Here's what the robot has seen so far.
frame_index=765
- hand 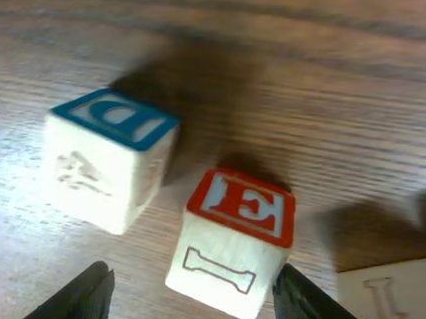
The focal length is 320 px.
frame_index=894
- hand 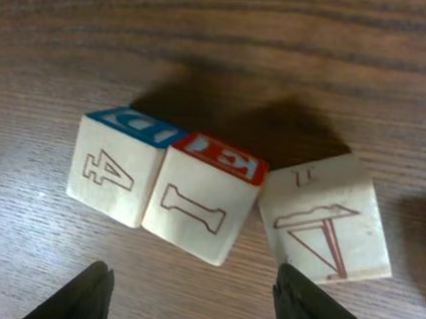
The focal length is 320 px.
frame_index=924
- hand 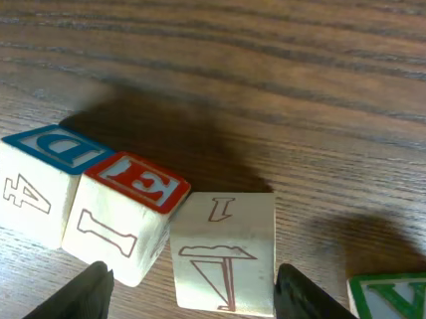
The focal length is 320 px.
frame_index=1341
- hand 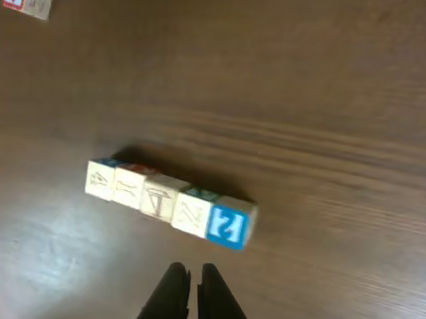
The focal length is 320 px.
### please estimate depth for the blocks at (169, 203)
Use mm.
257 millimeters

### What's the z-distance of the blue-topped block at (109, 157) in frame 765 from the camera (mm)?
84 millimeters

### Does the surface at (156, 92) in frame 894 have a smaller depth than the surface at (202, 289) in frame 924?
No

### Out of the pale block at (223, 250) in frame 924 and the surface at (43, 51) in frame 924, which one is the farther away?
The surface at (43, 51) in frame 924

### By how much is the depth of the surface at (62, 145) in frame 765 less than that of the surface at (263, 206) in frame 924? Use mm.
21 millimeters

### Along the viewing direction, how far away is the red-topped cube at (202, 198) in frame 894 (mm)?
98 millimeters

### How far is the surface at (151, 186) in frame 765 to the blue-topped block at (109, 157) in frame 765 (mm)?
23 millimeters

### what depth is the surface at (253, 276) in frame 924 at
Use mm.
95 millimeters

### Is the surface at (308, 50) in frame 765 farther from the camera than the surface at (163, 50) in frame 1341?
No

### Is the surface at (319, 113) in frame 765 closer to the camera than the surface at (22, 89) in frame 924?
Yes

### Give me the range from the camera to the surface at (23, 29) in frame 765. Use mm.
109 millimeters

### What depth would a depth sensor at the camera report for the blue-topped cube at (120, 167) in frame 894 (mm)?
102 millimeters

